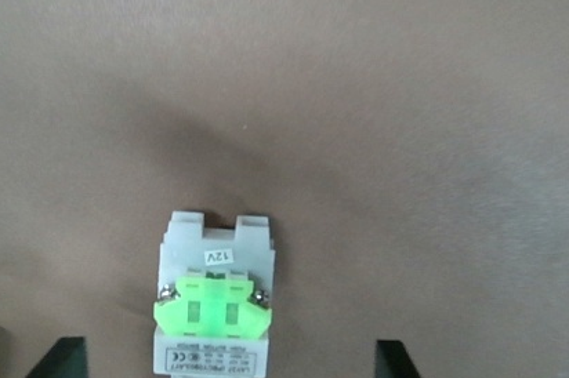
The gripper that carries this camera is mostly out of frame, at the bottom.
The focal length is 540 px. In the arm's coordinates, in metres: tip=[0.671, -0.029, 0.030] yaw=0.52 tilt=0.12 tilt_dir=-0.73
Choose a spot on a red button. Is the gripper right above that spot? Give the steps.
Red button: at (213, 329)
Where the gripper would land: (231, 355)
Error right in the picture ~ -0.005 m
Error up in the picture ~ 0.009 m
Picture right, in the arm's axes = (cos(yaw), sin(yaw)) = (cos(0.52), sin(0.52)) = (0.868, 0.497)
Picture up, in the arm's axes = (-sin(yaw), cos(yaw)) = (-0.497, 0.868)
Move = error right * picture right + error up * picture up = -0.005 * (0.868, 0.497) + 0.009 * (-0.497, 0.868) = (-0.009, 0.005) m
Target = tip + move = (0.671, -0.029) + (-0.009, 0.005) = (0.662, -0.024) m
Length of the move = sqrt((-0.009)**2 + 0.005**2) = 0.010 m
Lined up (within 0.02 m)? 0.010 < 0.02, so yes
